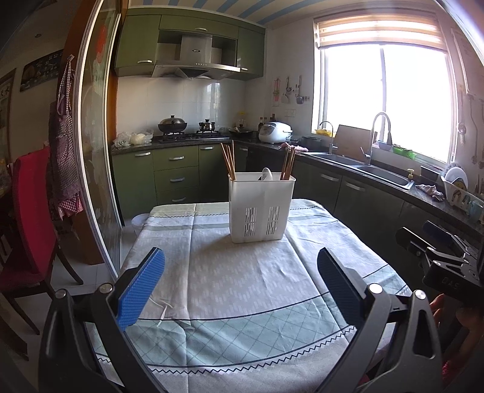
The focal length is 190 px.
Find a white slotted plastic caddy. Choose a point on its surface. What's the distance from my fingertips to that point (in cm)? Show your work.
Where the fingertips would meet: pixel (240, 246), depth ≈ 13.1 cm
White slotted plastic caddy: pixel (259, 205), depth ≈ 40.4 cm
Forward = object depth - fingertip depth = 40.4 - 13.1 = 27.3 cm
Right of the fingertips ≈ 4.2 cm
Down from the fingertips ≈ -1.9 cm
Straight-line distance = sqrt(forward^2 + right^2 + down^2) = sqrt(27.3^2 + 4.2^2 + (-1.9)^2) = 27.7 cm
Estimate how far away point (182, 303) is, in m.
0.268
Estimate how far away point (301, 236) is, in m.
0.471
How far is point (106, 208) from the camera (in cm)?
108.2
